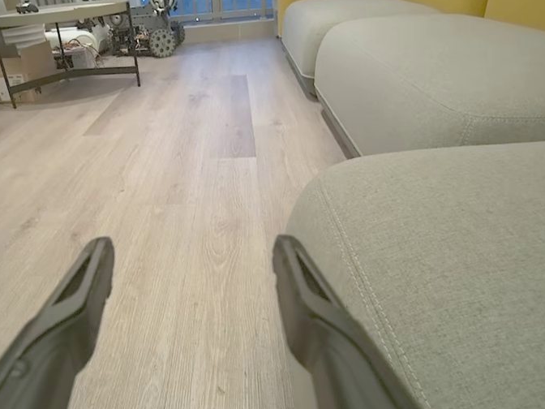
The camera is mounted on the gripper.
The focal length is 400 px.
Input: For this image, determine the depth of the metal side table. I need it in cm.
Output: 180.3 cm.
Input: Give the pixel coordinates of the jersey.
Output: Not in this picture.
